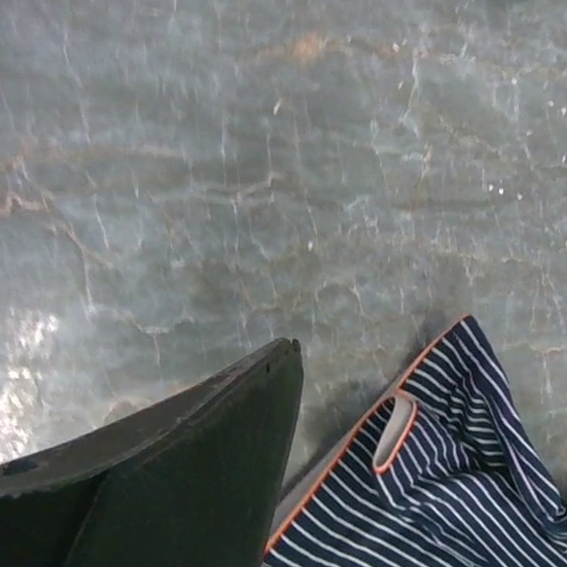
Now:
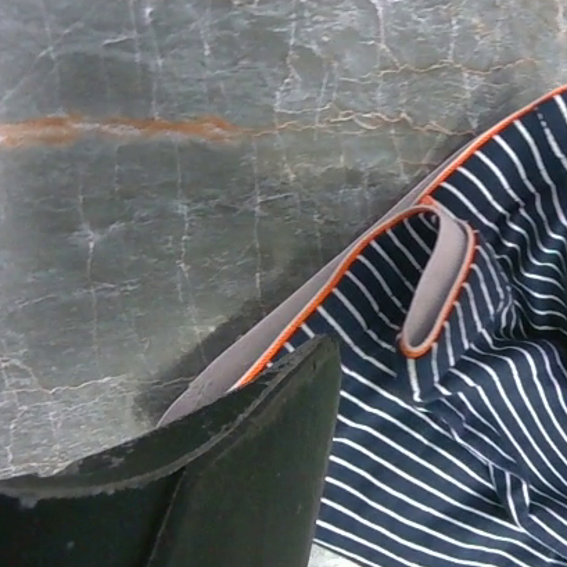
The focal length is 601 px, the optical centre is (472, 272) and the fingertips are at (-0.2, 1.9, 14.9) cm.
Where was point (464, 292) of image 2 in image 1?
[409, 437]
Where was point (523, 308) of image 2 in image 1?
[476, 451]
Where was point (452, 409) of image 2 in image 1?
[430, 520]
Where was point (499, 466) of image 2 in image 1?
[478, 565]
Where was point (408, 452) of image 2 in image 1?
[410, 558]
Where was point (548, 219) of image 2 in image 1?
[470, 392]
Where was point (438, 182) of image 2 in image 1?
[404, 380]
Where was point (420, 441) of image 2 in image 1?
[418, 549]
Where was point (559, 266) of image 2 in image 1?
[488, 420]
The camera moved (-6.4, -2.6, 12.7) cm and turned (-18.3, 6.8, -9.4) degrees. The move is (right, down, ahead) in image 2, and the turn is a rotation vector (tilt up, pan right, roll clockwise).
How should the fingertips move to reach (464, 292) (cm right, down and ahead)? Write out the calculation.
Match in image 1: (409, 437)
Lens distortion: small
With the camera's turn undone = (409, 437) rotated by (18.3, -6.8, 9.4) degrees = (328, 225)
Disparity in x = 328 - 464 = -136 px
Pixels from centre = 328 - 472 = -144 px
Depth = (focal length · move right - pixels from centre · move ahead) / disparity = (601 · (-6.4) - (-144) · 12.7) / (-136) = (-3846.4 - (-1828.8)) / (-136) = -2017.6 / (-136) = 14.8 cm
Right of the camera = (x - centre x) · depth / focal length = (464 - 472) · 14.8 / 601 = -0.2 cm
Down from the camera = (y - centre y) · depth / focal length = (292 - 272) · 14.8 / 601 = 0.5 cm
Offset = (right, down, depth) - fingertips = (-0.2, 0.5, 14.8) - (-0.2, 1.9, 14.9) = (0.0, -1.4, -0.1) cm
Between the fingers? maybe
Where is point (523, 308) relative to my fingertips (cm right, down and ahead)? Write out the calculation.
Match in image 1: (476, 451)
Lens distortion: small
With the camera's turn undone = (476, 451) rotated by (18.3, -6.8, 9.4) degrees = (392, 248)
Disparity in x = 392 - 523 = -131 px
Pixels from centre = 392 - 472 = -80 px
Depth = (focal length · move right - pixels from centre · move ahead) / disparity = (601 · (-6.4) - (-80) · 12.7) / (-131) = (-3846.4 - (-1016)) / (-131) = -2830.4 / (-131) = 21.6 cm
Right of the camera = (x - centre x) · depth / focal length = (523 - 472) · 21.6 / 601 = 1.8 cm
Down from the camera = (y - centre y) · depth / focal length = (308 - 272) · 21.6 / 601 = 1.3 cm
Offset = (right, down, depth) - fingertips = (1.8, 1.3, 21.6) - (-0.2, 1.9, 14.9) = (2.0, -0.6, 6.7) cm
Between the fingers? no
